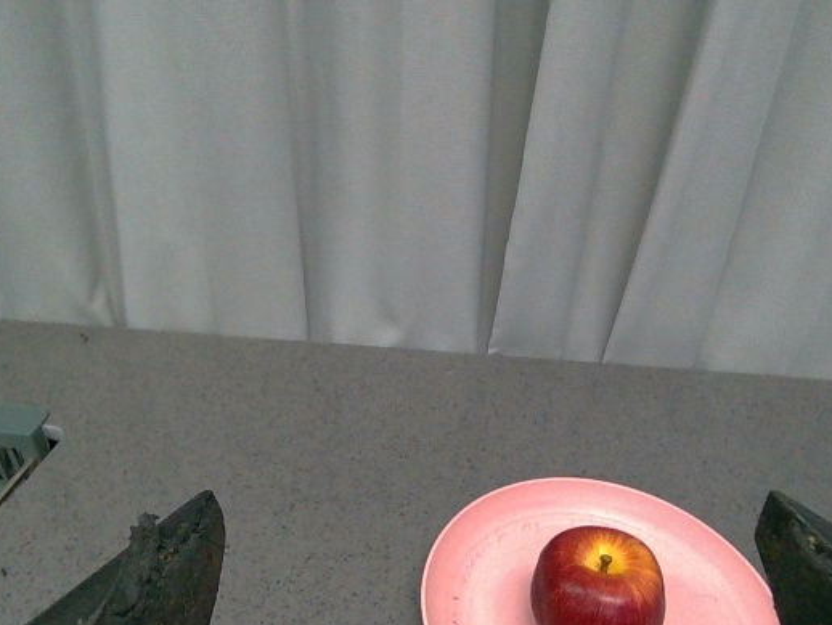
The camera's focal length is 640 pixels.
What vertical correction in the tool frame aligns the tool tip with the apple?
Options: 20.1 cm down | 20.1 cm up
20.1 cm down
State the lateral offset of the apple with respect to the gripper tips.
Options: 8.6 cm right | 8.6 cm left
8.6 cm right
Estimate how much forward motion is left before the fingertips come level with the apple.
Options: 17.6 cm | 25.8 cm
17.6 cm
